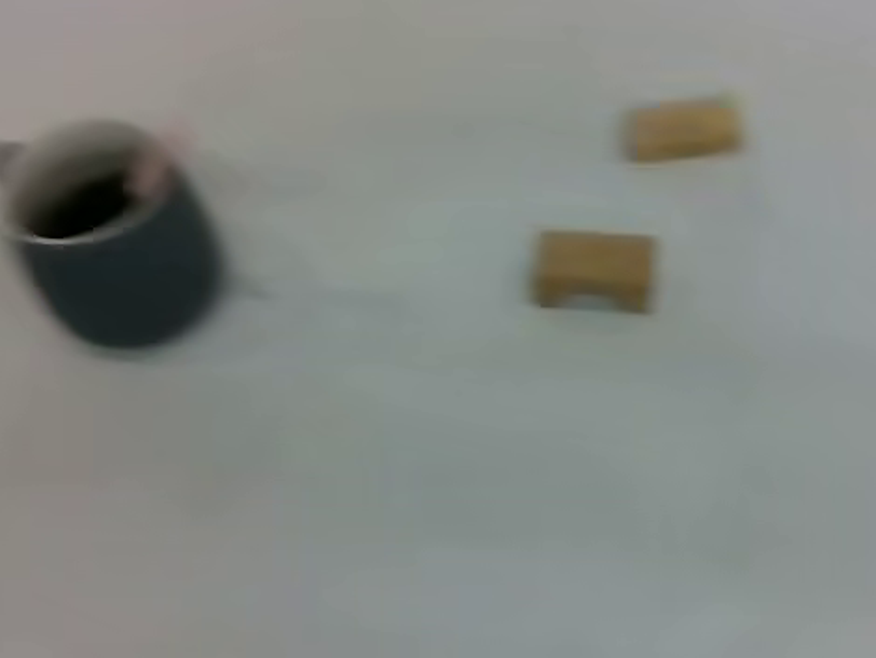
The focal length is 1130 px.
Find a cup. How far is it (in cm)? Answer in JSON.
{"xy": [122, 269], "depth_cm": 54.0}
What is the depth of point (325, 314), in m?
0.59
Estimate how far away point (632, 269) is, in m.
0.58
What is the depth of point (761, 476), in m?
0.54
